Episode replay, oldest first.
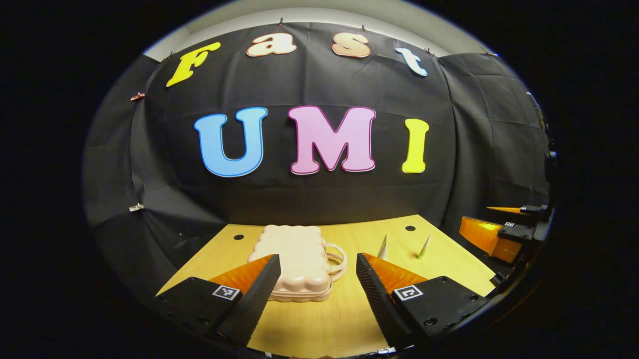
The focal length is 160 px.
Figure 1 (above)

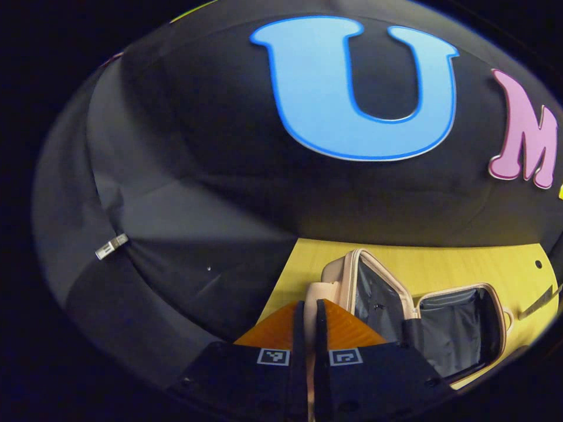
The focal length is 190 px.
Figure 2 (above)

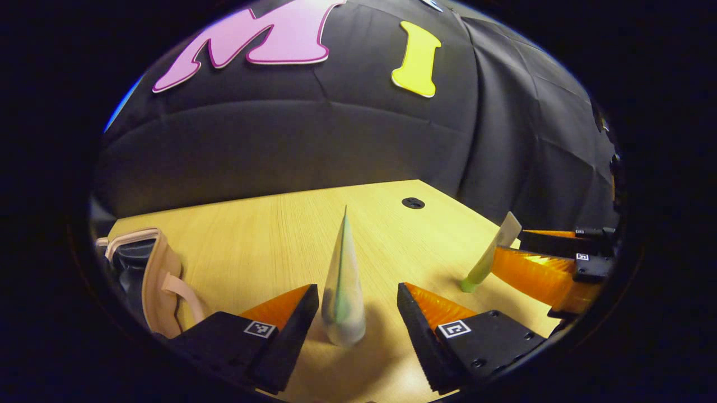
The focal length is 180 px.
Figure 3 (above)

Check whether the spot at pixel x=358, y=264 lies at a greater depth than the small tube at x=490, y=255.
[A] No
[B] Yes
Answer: [B] Yes
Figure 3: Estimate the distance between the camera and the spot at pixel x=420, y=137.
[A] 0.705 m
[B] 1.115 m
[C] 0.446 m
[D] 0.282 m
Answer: [C] 0.446 m
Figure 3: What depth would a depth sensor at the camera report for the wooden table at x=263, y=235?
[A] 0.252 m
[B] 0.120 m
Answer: [A] 0.252 m
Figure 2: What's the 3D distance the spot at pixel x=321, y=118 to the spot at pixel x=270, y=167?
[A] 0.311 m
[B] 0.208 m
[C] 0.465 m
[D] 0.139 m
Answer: [D] 0.139 m
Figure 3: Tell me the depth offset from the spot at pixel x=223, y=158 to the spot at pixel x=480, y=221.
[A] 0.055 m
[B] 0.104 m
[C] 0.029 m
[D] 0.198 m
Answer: [B] 0.104 m
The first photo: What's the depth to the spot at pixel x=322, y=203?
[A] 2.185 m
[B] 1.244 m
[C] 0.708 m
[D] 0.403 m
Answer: [C] 0.708 m
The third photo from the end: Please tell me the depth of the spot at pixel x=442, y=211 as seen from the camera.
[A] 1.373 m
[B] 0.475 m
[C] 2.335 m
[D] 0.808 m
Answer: [D] 0.808 m
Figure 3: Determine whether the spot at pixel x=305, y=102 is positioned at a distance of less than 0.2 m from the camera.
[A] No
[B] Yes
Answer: [A] No
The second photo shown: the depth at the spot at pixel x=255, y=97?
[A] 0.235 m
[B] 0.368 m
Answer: [A] 0.235 m
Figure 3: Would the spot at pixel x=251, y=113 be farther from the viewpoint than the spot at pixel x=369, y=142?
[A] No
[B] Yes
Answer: [A] No
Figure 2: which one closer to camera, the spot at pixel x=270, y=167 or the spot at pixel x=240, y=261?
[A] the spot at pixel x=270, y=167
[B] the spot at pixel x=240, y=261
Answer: [A] the spot at pixel x=270, y=167
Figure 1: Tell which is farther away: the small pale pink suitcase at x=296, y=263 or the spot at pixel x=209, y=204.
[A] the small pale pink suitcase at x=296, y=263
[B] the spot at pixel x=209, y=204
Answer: [B] the spot at pixel x=209, y=204
